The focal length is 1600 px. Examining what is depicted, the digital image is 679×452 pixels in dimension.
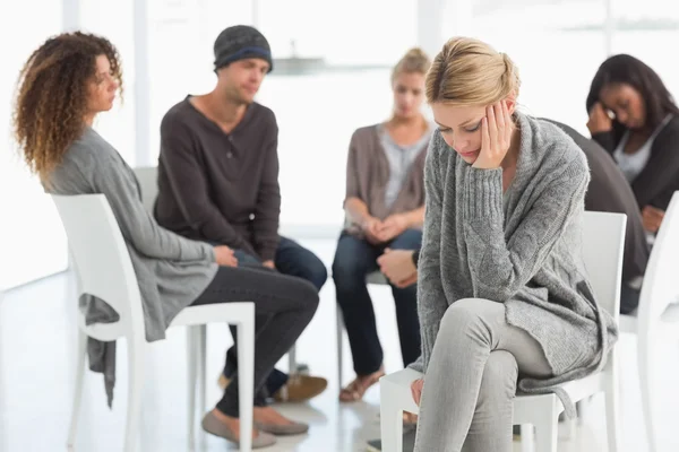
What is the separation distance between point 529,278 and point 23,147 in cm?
167

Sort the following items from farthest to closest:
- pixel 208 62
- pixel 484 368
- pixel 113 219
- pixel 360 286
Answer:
1. pixel 208 62
2. pixel 360 286
3. pixel 113 219
4. pixel 484 368

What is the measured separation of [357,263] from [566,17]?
18.5ft

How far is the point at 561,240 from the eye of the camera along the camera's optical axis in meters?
3.25

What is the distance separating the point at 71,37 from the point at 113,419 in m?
1.38

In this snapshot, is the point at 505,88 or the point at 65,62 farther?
the point at 65,62

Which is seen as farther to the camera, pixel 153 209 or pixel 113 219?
pixel 153 209

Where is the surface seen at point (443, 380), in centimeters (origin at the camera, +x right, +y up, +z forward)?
(19, -28, 288)

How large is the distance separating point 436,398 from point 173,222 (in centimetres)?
219

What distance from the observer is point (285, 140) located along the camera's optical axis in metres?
11.4

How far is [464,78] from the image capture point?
301 centimetres

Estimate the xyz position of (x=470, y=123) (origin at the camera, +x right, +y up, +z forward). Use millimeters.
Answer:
(250, 196, 3063)

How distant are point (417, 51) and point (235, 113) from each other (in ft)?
2.57

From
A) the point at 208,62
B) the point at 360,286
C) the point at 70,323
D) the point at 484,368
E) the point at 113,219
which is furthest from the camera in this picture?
the point at 208,62

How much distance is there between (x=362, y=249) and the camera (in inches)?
206

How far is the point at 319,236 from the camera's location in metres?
11.5

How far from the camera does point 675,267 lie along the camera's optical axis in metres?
4.21

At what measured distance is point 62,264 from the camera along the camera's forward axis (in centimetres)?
951

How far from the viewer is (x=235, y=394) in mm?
4563

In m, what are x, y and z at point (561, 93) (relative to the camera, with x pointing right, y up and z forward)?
(1.44, 0.86, 10.42)

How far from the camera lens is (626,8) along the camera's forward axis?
10114mm

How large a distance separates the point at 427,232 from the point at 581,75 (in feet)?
23.5
